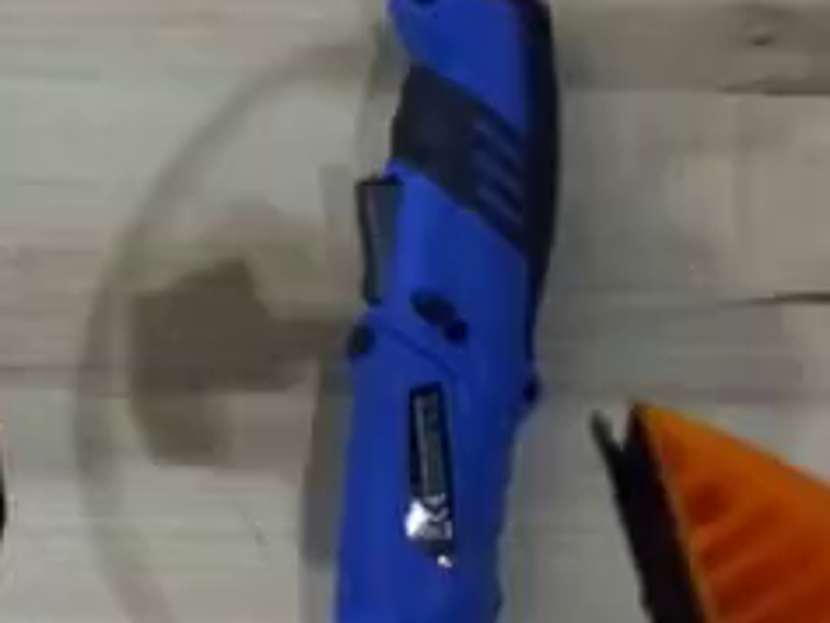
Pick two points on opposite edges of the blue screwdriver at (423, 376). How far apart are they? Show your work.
Actual span ≈ 5.1 cm
Edges: (351, 369), (536, 387)
Span in pixels = √((536 − 351)² + (387 − 369)²) = 186 px
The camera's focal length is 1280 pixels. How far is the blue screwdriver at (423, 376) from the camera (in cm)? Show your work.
Distance = focal length × actual span / span in pixels = 1280 × 5.1 / 186 = 35.1 cm
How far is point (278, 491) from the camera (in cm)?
38.9
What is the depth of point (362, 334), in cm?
35.3
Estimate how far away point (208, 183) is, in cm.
37.6
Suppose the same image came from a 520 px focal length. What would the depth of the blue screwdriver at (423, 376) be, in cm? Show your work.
Distance = focal length × actual span / span in pixels = 520 × 5.1 / 186 = 14.3 cm
